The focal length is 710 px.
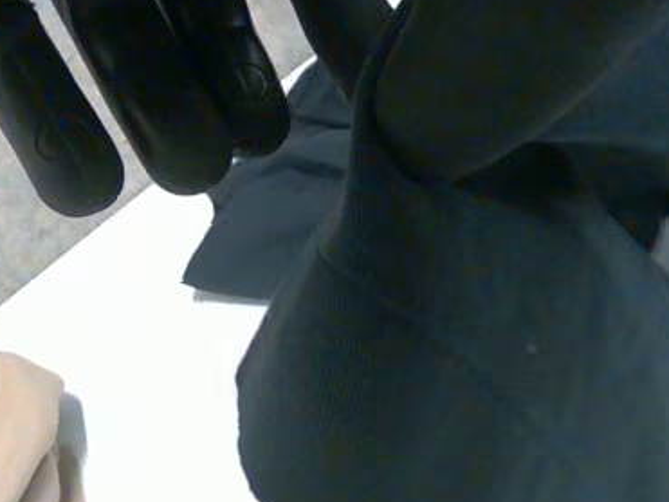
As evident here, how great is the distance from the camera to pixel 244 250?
46.4cm

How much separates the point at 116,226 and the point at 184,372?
295 mm

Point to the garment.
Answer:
(496, 414)

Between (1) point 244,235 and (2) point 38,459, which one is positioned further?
(1) point 244,235

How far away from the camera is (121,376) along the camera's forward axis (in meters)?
0.435

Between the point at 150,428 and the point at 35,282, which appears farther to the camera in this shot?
the point at 35,282

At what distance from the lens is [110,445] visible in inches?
15.19

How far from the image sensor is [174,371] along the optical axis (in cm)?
40.9

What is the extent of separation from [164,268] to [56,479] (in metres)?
0.201

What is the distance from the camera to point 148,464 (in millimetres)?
357

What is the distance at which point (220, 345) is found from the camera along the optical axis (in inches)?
15.89

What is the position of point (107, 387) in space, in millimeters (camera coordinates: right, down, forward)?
(-141, 85, 434)

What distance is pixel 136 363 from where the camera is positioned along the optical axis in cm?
43.7

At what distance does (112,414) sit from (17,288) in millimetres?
321

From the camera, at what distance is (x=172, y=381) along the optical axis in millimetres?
402

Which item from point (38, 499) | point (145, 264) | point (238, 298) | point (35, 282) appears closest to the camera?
point (38, 499)

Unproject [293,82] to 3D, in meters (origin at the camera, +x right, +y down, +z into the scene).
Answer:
(-0.042, -0.169, 0.698)

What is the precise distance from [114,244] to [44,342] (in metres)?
0.115
